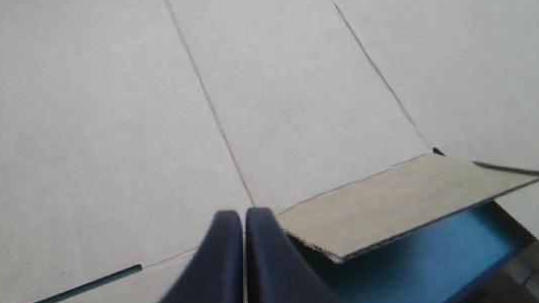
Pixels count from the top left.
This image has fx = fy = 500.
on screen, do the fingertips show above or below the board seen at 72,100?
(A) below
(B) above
A
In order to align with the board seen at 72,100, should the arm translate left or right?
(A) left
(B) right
A
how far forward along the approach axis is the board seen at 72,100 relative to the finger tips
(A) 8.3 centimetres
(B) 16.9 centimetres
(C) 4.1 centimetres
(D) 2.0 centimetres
B
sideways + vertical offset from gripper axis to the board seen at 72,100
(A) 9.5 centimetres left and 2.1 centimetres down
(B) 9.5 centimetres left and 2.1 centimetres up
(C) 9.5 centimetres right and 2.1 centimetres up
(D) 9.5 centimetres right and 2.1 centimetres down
A
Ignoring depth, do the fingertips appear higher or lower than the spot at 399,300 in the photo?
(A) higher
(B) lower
A
